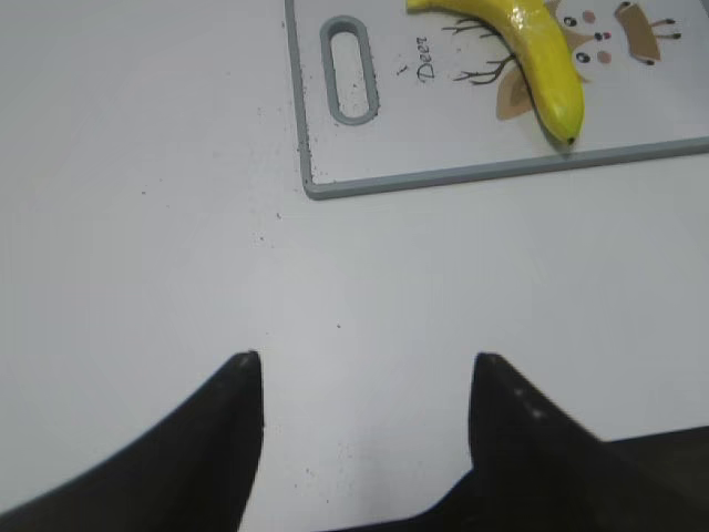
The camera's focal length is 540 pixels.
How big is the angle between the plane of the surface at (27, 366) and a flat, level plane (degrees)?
0
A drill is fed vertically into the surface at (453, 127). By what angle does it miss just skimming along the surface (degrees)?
89
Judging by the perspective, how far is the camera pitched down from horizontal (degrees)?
69
